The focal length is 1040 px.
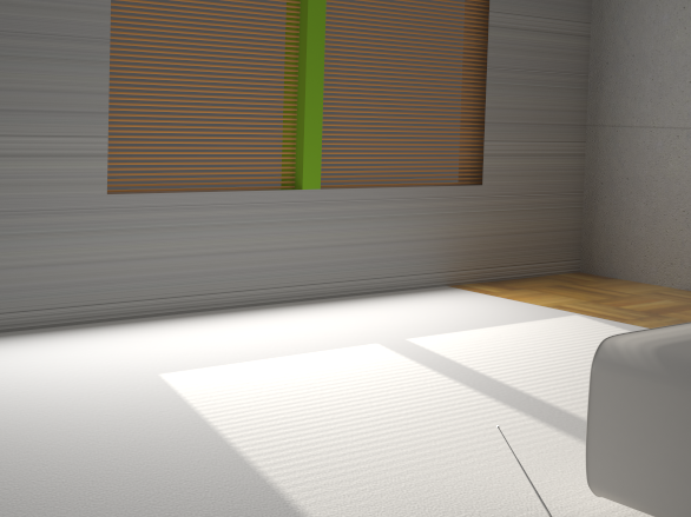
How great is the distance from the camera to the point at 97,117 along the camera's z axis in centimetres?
521

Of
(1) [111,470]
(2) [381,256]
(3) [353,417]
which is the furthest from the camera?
(2) [381,256]

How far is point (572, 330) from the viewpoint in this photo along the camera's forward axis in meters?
5.68

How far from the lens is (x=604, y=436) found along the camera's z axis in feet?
9.47

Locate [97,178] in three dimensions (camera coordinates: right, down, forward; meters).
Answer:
(-1.27, -0.41, 5.26)

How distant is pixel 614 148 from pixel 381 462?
4736 millimetres

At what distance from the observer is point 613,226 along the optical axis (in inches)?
299

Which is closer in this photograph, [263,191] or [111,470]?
[111,470]

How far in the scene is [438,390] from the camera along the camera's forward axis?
433 cm

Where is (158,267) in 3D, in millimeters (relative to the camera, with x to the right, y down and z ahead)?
(-1001, 50, 5555)

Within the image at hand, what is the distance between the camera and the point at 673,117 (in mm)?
7162

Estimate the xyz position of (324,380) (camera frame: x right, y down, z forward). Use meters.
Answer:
(-0.09, 0.51, 4.40)

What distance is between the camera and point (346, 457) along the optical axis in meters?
3.44

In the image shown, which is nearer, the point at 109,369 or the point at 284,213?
the point at 109,369

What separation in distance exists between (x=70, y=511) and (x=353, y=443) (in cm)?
106

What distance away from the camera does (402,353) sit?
4.95m

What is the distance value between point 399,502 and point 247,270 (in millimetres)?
3010

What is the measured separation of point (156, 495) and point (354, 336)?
2358mm

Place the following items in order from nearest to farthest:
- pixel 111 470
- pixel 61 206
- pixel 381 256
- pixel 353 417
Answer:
pixel 111 470
pixel 353 417
pixel 61 206
pixel 381 256

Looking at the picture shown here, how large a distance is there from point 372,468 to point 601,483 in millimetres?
754

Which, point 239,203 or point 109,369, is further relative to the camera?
point 239,203

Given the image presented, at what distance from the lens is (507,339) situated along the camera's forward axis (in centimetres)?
537

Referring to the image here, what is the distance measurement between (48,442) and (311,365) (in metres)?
1.46
